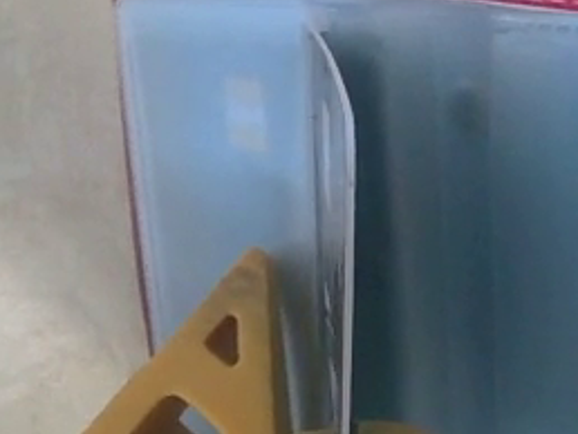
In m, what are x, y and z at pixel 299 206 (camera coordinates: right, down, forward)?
(0.002, -0.002, 0.131)

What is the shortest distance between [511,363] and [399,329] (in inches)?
0.73

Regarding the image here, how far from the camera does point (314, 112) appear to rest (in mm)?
122

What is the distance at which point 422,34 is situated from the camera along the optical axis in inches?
4.13

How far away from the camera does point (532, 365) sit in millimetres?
106

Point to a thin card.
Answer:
(332,202)

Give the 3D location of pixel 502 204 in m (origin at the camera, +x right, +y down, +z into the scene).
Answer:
(0.025, -0.001, 0.102)

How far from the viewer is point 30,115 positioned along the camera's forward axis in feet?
0.706

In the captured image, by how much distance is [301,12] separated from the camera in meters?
0.119

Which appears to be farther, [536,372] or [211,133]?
[211,133]

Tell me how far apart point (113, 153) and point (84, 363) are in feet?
0.226

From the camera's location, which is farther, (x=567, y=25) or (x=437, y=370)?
(x=437, y=370)

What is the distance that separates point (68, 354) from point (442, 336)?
145 mm

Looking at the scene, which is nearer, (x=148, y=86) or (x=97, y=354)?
(x=148, y=86)

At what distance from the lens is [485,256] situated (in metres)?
0.107

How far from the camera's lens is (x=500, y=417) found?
113 mm

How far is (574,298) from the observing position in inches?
3.87

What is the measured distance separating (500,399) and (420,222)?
0.080ft
